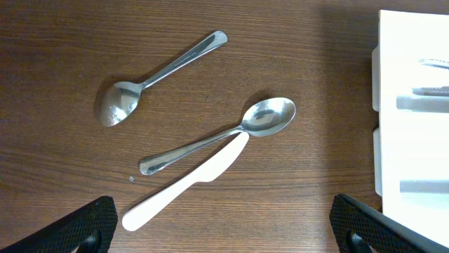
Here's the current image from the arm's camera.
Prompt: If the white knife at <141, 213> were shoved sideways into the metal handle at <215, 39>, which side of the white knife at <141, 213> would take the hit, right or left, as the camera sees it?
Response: right

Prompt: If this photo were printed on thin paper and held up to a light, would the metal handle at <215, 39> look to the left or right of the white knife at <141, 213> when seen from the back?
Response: left

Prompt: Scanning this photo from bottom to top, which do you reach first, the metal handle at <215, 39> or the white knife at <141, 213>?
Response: the white knife

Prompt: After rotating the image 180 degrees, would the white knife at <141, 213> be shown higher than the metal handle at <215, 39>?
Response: yes

